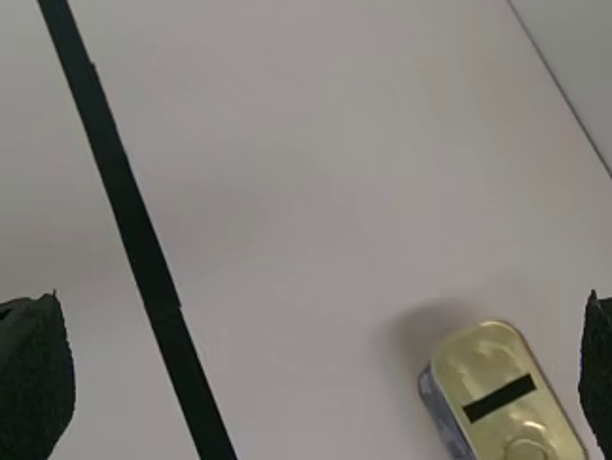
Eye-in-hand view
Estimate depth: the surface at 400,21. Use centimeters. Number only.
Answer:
54.3
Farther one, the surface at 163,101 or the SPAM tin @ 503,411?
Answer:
surface at 163,101
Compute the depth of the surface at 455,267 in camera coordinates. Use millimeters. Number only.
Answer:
464
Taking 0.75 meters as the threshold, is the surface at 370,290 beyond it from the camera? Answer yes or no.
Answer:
No
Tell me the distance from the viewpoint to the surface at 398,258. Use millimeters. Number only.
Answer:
463
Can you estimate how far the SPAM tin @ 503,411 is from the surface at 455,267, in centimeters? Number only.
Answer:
11.1
